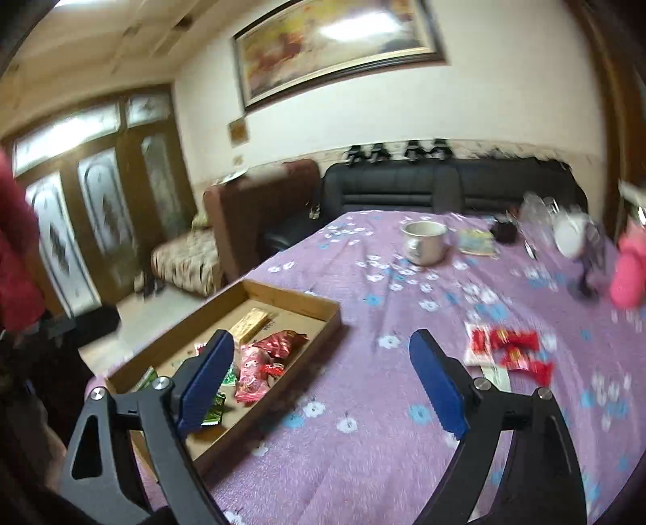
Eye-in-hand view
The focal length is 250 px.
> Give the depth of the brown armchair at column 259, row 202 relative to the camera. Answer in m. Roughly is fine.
Approximately 1.5 metres
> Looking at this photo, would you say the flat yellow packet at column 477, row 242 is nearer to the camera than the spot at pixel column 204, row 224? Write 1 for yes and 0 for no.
1
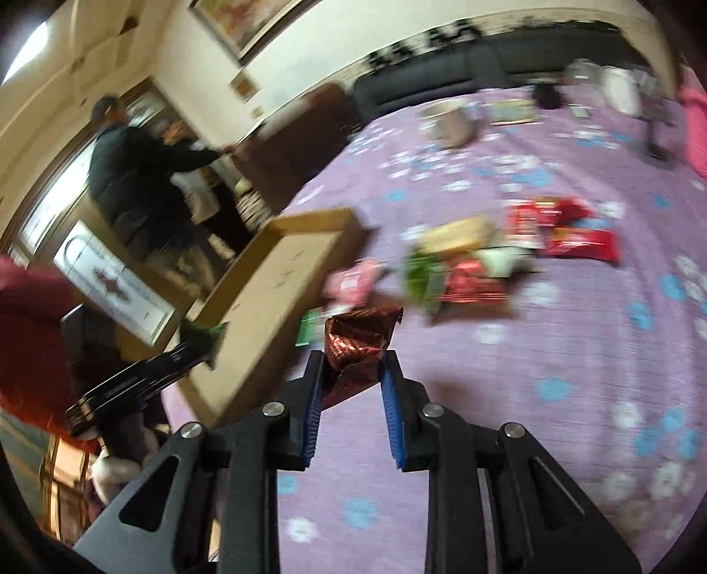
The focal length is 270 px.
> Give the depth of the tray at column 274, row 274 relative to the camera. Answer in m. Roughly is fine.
Approximately 0.4 metres
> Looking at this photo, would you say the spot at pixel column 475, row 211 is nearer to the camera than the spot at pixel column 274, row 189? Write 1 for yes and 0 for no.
1
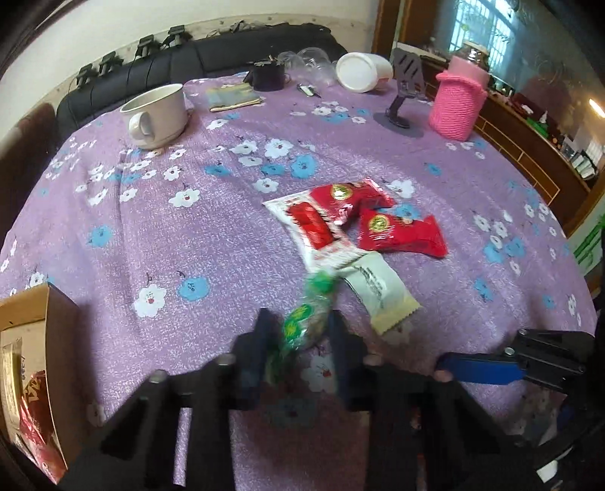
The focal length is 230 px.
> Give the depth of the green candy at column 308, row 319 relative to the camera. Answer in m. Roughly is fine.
Approximately 0.1 metres
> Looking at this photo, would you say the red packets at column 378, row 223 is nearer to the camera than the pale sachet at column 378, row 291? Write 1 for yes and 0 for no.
0
